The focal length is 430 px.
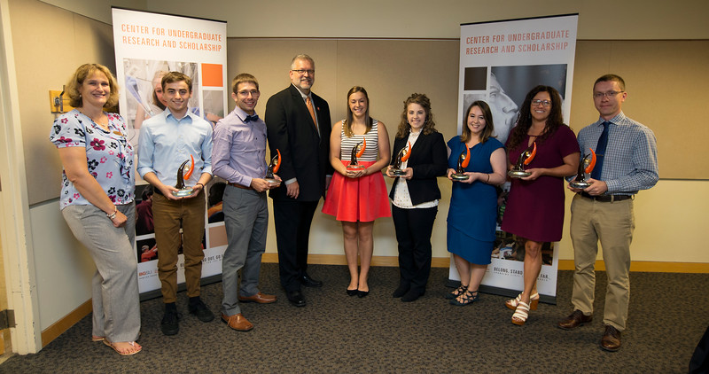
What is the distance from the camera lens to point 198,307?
10.9ft

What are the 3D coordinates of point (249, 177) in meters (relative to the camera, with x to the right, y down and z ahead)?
(-0.74, -0.07, 3.04)

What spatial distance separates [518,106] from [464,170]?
781 millimetres

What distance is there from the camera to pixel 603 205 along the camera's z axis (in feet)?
9.41

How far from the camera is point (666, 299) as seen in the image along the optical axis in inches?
150

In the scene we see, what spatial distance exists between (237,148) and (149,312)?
154 centimetres

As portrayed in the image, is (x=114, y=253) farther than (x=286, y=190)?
No

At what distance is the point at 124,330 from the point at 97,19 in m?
2.48

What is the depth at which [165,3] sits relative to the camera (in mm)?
4375

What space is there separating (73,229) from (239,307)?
4.39 feet

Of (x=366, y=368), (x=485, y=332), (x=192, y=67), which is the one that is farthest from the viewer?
(x=192, y=67)

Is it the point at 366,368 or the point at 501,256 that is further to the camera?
the point at 501,256

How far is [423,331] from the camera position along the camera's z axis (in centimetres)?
312

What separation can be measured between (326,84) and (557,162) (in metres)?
2.39

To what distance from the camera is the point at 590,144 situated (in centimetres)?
300

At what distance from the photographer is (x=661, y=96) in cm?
429

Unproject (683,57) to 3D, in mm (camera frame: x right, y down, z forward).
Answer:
(3244, -1279, 4238)

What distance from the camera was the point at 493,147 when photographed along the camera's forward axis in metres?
3.36

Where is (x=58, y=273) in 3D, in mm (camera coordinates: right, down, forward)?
(-2062, 601, 2992)

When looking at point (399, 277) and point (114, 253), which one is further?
point (399, 277)

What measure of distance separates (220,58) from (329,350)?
2665 mm

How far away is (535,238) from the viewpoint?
10.5 feet

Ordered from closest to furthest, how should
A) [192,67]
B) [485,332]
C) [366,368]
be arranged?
[366,368]
[485,332]
[192,67]
